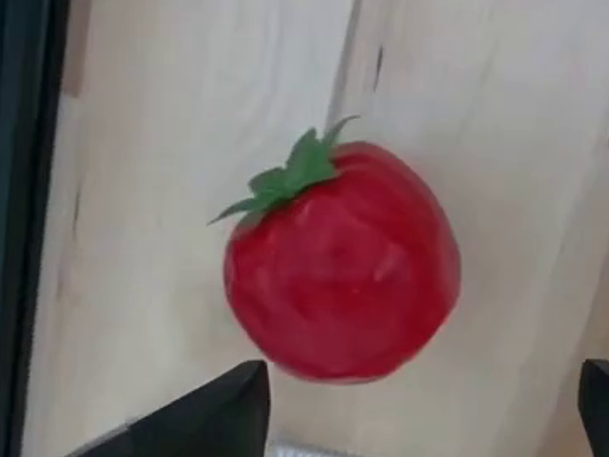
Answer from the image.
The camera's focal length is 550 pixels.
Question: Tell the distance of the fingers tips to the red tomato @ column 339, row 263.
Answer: around 3.9 cm

